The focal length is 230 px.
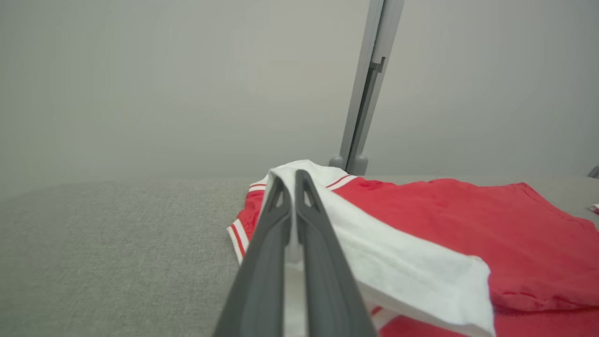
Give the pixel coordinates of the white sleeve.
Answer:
(398, 267)

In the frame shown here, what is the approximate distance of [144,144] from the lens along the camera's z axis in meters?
0.554

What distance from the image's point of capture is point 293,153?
620 millimetres

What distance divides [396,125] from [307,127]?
0.820 ft

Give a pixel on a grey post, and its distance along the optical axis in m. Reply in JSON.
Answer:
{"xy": [367, 89], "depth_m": 0.577}

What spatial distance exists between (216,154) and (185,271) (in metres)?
0.432

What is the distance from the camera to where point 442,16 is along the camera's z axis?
0.494 meters

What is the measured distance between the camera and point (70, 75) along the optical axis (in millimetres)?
455

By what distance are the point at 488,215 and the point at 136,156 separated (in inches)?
28.03

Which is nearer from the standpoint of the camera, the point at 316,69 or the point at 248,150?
the point at 316,69

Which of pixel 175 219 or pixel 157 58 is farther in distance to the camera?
pixel 157 58

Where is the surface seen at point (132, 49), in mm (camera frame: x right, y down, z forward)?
(-335, -226, 449)

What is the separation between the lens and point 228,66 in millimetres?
489

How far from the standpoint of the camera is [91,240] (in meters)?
0.216

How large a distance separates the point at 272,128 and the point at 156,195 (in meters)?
0.337

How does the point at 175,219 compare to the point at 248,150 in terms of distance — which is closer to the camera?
the point at 175,219

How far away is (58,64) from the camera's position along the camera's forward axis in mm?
441

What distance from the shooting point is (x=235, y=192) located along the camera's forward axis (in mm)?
302

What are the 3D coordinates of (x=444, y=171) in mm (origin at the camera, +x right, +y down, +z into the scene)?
(468, 32, 726)
